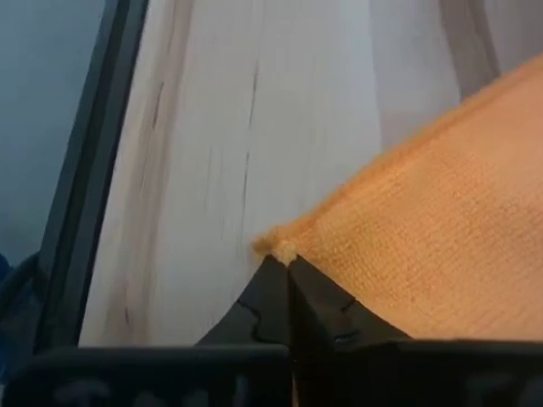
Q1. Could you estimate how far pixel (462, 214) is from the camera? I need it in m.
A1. ~0.110 m.

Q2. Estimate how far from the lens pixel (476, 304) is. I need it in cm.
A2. ~10.2 cm.

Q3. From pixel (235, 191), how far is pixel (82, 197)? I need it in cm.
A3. ~5.2 cm.

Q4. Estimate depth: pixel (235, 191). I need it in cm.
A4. ~11.7 cm.

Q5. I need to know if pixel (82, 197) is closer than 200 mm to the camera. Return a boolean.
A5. True

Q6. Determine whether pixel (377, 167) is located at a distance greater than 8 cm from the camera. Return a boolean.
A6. True

